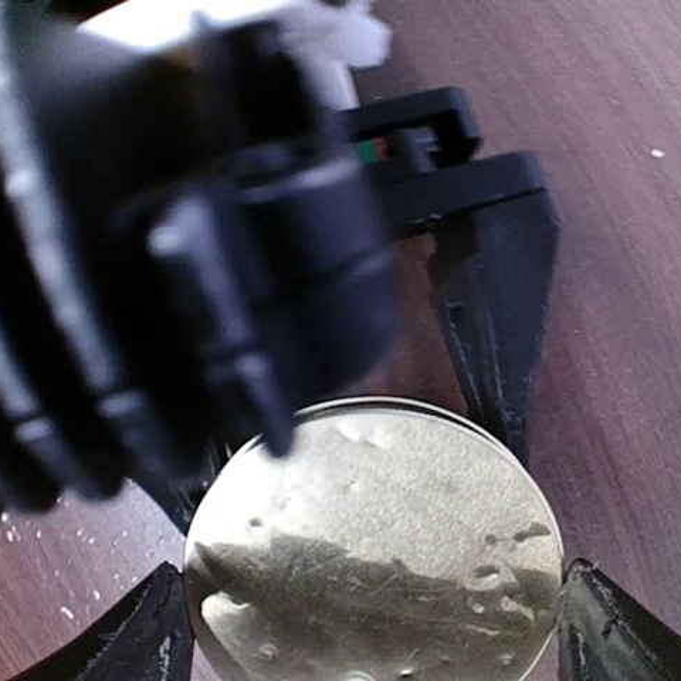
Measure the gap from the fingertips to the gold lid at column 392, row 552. around 0.013 m
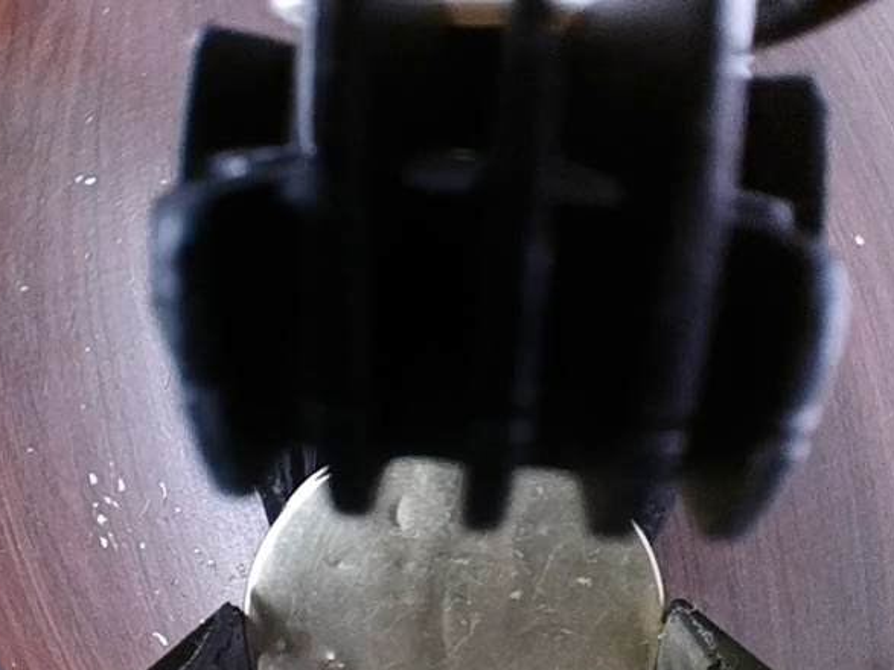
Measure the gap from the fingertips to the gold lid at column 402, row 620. around 0.014 m
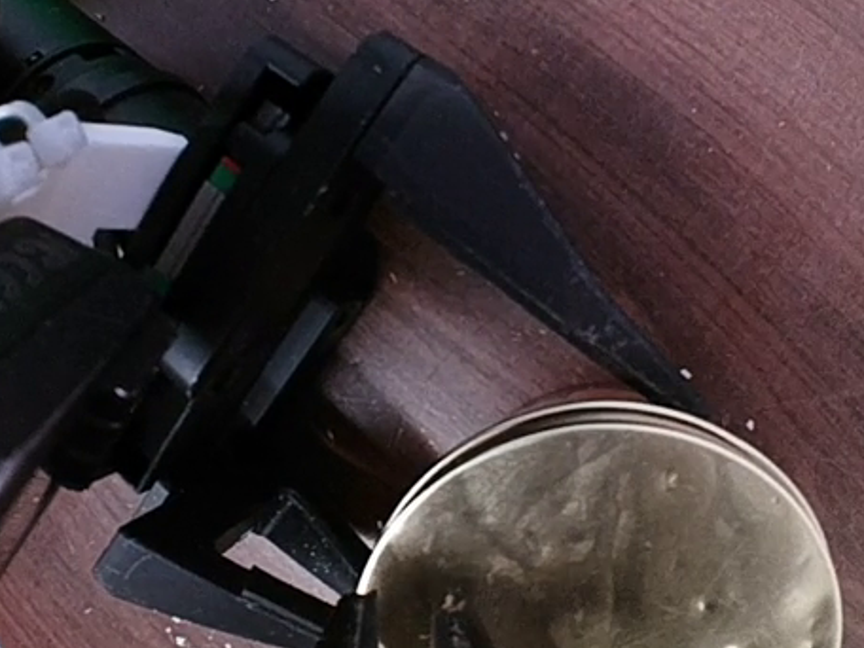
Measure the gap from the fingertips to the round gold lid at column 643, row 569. around 0.038 m
